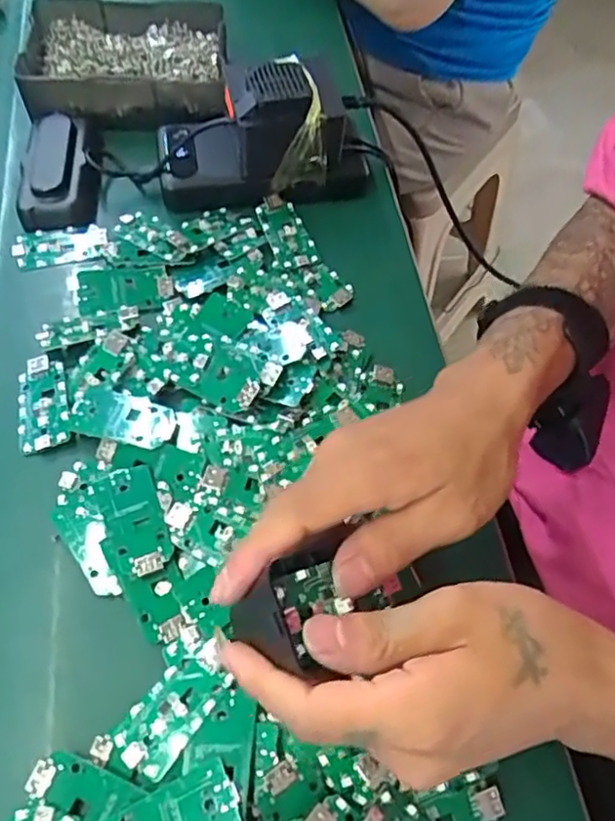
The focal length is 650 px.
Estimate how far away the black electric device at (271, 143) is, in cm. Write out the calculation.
Opposite edges: (159, 157), (364, 157)
Real span ~ 14.8 cm
Span in pixels = 364 - 159 = 205 px
Distance from the camera = focal length * real span / span in pixels = 650 * 14.8 / 205 = 46.9 cm
